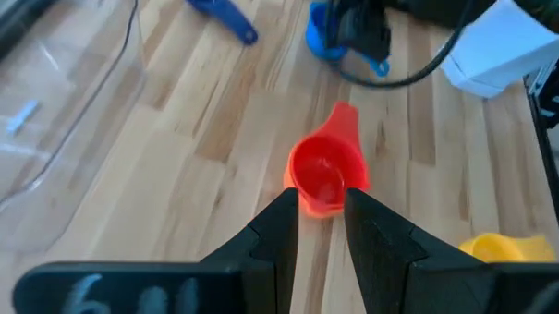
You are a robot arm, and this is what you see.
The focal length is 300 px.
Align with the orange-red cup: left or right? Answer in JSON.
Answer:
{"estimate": "right"}
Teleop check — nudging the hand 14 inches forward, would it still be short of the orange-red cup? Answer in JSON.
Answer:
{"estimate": false}
